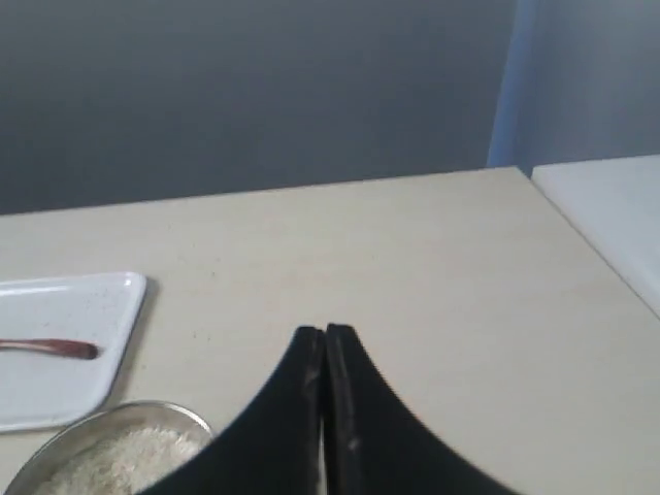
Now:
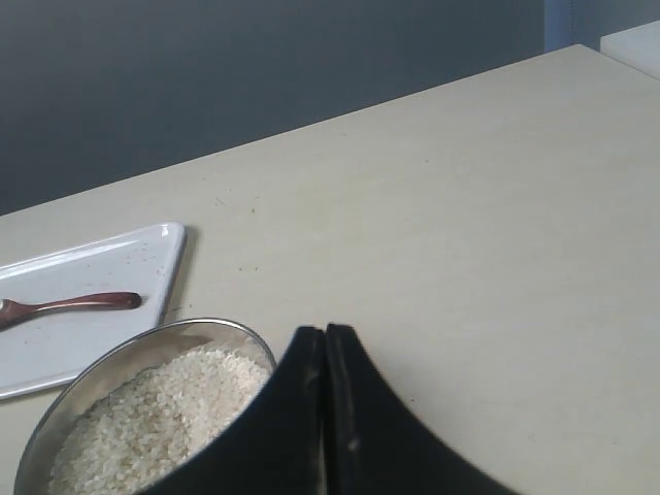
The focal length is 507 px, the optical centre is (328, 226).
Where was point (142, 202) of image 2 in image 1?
[106, 241]
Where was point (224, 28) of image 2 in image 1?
[209, 77]
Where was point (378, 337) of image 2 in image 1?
hidden
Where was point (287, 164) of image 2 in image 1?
[250, 230]
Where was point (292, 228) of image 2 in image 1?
[247, 301]
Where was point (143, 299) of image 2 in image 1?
[100, 351]
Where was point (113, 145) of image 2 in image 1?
[79, 162]
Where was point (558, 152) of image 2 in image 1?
[482, 275]
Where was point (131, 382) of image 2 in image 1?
[90, 449]
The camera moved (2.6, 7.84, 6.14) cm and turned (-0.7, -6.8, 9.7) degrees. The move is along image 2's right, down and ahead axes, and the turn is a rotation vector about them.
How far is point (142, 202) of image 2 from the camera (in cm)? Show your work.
In image 1: (106, 241)
Lens distortion: small
Without the rotation = (106, 241) rotated by (0.7, 6.8, -9.7) degrees = (179, 265)
Parallax in y = 265 - 202 = 63 px
Pixels from centre = 265 - 226 = 39 px
Depth = (focal length * move down - pixels from centre * move ahead) / parallax = (507 * 7.84 - 39 * 6.14) / 63 = (3974.88 - 239.46) / 63 = 3735.42 / 63 = 59.3 cm
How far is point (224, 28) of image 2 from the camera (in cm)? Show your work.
In image 1: (209, 77)
Lens distortion: small
Without the rotation = (209, 77) rotated by (0.7, 6.8, -9.7) degrees = (247, 91)
Parallax in y = 91 - 28 = 63 px
Pixels from centre = 91 - 226 = -135 px
Depth = (focal length * move down - pixels from centre * move ahead) / parallax = (507 * 7.84 - (-135) * 6.14) / 63 = (3974.88 - (-828.9)) / 63 = 4803.78 / 63 = 76.3 cm
